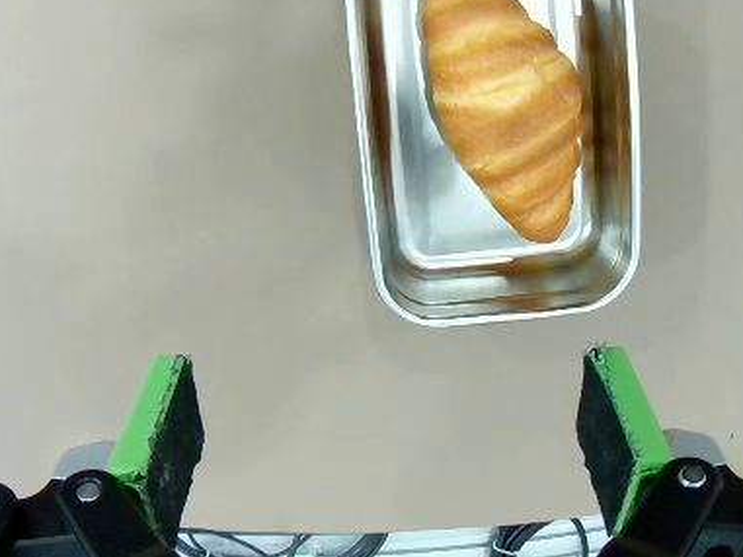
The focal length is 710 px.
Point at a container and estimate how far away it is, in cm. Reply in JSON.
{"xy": [451, 263], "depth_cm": 38.5}
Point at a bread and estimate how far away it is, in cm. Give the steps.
Pixel: (508, 96)
Edges: (435, 110), (582, 93)
Size in pixels = √((582 − 435)² + (110 − 93)²) = 148 px
Real size ≈ 7.1 cm
Depth = focal length × real size / size in pixels = 710 × 7.1 / 148 = 34.1 cm
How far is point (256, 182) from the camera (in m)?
0.38
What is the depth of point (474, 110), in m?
0.32
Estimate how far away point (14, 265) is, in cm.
40.0
